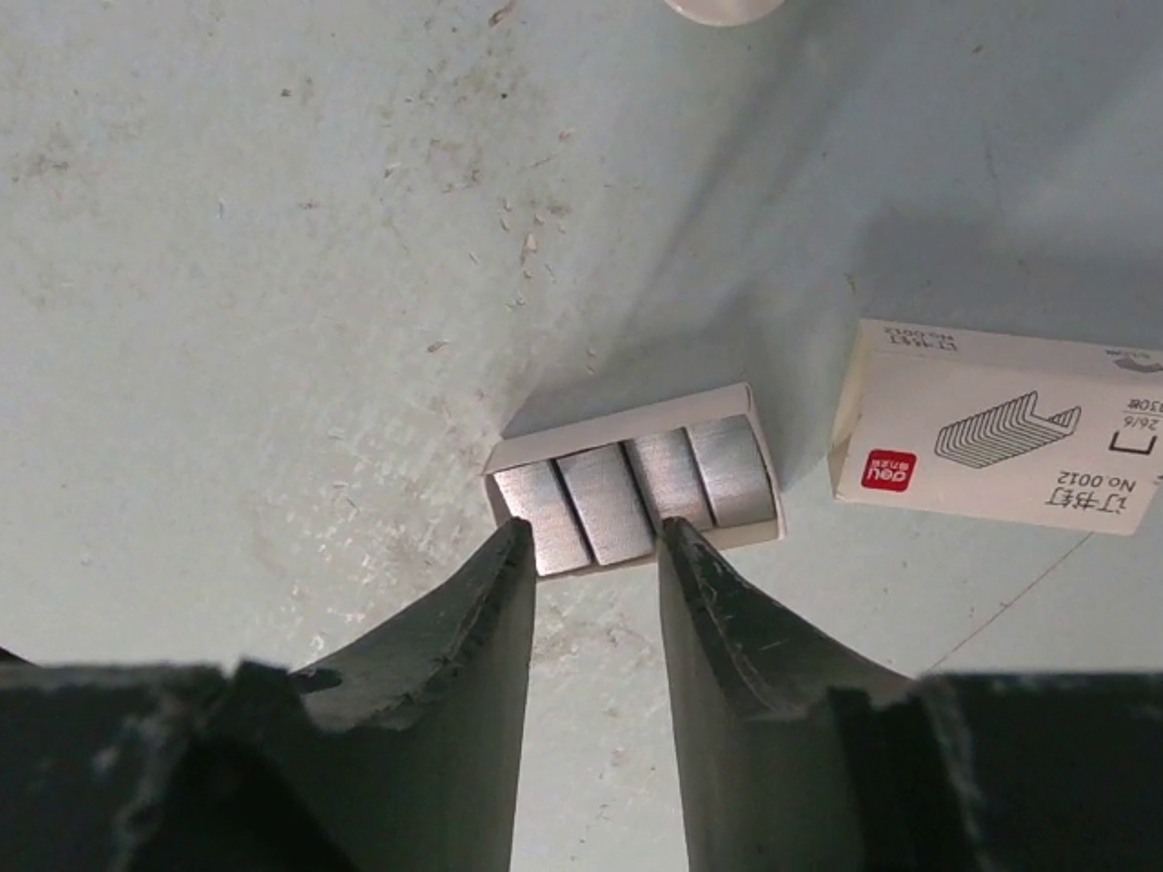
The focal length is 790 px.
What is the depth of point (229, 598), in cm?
20.1
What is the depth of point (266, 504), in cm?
18.5
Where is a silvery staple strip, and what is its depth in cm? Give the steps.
Location: (727, 453)
Endpoints: (704, 480), (763, 462)
Size in pixels = √((763 - 704)² + (480 - 462)²) = 62 px
Real size ≈ 1.2 cm
Depth = focal length × real size / size in pixels = 790 × 1.2 / 62 = 15.3 cm
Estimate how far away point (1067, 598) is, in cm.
17.0
